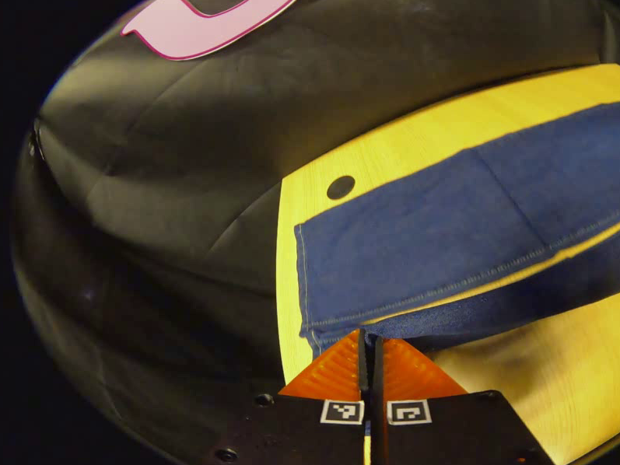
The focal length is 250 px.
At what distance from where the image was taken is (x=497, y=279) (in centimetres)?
13.6

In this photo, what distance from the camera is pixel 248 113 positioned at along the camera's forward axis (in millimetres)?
311

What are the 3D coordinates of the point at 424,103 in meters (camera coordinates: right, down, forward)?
(0.157, -0.225, 0.298)

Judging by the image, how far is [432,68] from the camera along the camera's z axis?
9.45 inches

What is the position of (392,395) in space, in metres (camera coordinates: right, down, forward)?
(0.024, 0.066, 0.067)

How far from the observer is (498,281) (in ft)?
0.445

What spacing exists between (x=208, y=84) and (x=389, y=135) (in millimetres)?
268

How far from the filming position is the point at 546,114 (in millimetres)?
163

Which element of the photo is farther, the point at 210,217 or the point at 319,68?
the point at 210,217

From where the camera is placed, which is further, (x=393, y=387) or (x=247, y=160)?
(x=247, y=160)

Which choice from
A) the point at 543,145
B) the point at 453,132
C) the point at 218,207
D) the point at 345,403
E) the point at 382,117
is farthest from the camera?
the point at 218,207

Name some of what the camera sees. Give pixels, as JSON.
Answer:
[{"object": "light wooden table", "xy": [594, 368]}]

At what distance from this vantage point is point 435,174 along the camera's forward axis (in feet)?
0.737

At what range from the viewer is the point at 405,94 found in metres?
0.287

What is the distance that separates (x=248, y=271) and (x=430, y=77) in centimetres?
61.8

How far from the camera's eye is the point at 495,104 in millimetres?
219

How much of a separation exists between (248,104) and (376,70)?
17.8 cm

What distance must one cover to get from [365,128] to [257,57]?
0.205 m
